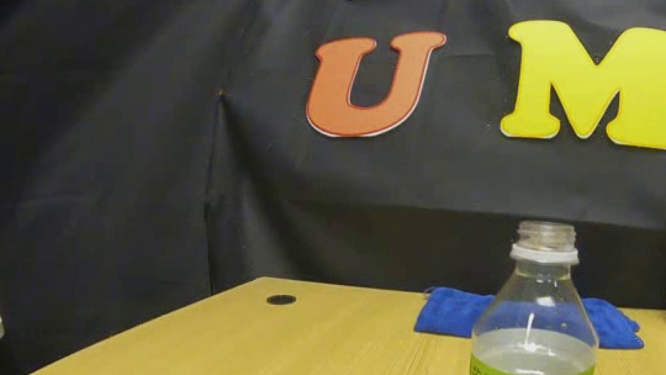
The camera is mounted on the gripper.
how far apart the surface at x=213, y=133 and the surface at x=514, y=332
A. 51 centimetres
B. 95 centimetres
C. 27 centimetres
B. 95 centimetres
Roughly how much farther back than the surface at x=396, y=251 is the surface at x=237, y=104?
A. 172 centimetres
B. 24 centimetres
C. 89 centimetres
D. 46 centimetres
B. 24 centimetres
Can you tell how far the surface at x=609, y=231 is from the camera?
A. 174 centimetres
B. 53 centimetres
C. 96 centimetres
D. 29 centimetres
B. 53 centimetres
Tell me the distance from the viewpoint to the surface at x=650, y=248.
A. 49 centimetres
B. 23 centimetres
A. 49 centimetres
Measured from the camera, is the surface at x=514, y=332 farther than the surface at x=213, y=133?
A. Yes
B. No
B. No
